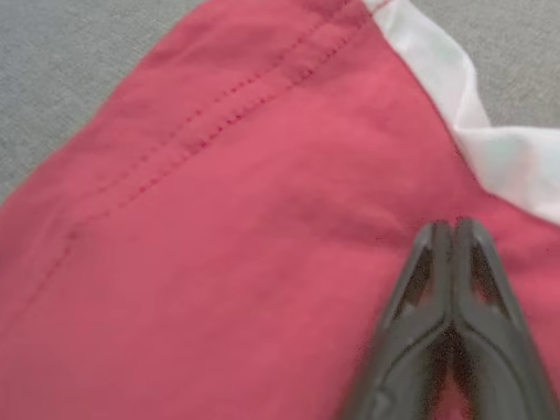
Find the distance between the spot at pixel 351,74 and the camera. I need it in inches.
4.4 inches
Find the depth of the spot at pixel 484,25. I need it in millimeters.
177 millimeters
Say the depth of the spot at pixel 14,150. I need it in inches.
7.6 inches
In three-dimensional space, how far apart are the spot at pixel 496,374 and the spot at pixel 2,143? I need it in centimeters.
17.8 centimeters
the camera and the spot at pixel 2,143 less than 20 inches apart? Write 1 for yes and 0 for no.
1
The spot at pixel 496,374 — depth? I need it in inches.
2.5 inches
